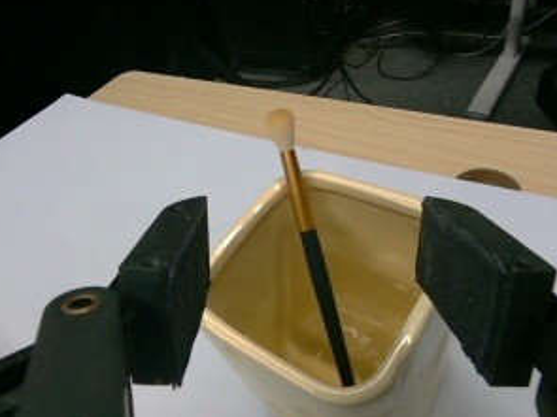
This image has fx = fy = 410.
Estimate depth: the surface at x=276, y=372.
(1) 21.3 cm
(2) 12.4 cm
2

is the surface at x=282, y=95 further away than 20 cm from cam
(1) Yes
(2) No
1

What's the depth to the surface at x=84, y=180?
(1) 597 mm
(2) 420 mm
2

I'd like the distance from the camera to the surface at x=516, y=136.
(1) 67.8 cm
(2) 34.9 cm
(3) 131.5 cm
2

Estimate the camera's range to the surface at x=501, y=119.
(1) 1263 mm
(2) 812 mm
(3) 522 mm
1

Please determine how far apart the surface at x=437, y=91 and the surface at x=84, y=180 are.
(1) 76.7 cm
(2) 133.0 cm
2

